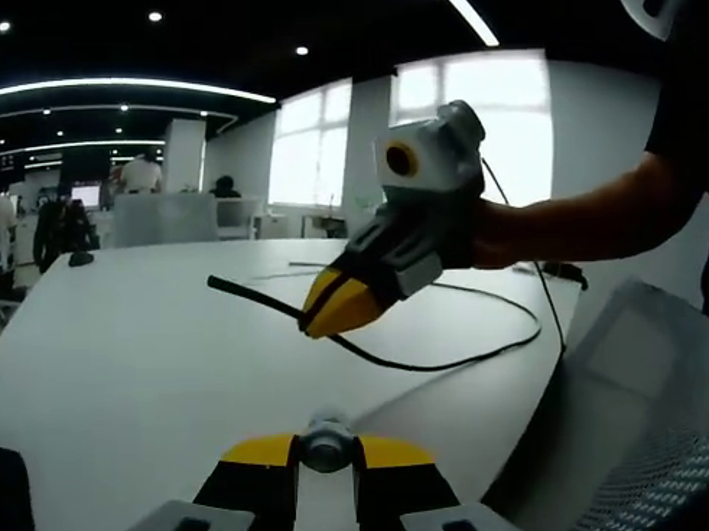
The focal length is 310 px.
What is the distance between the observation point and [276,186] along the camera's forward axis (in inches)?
193.94

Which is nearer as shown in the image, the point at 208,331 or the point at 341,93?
the point at 208,331

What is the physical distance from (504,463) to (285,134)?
17.218 ft

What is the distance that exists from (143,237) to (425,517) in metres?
1.280

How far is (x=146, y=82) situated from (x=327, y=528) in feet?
17.183

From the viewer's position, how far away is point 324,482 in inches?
6.16

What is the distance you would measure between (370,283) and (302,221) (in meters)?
3.829

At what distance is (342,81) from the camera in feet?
12.171

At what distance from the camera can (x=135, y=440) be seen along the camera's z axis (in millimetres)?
148

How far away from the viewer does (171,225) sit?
3.570ft

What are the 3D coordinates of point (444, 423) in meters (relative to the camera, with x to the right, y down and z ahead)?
(0.081, 0.134, 0.231)

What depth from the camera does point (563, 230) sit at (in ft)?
0.767

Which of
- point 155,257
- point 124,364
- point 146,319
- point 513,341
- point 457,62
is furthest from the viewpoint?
point 457,62

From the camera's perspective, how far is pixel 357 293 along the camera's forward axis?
7.50 inches

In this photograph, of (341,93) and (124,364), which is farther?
(341,93)

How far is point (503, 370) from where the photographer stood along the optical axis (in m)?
0.343

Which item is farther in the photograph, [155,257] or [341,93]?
[341,93]

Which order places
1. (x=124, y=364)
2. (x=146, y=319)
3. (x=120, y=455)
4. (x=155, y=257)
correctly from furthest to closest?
(x=155, y=257) > (x=146, y=319) > (x=124, y=364) > (x=120, y=455)

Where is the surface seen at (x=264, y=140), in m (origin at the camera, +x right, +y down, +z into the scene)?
(-1.563, -2.309, 5.079)

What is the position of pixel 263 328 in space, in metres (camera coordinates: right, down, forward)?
(-0.120, 0.082, 0.387)

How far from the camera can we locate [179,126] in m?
5.014

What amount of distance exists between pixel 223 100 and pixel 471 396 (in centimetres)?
607.6

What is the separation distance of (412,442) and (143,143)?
23.830ft
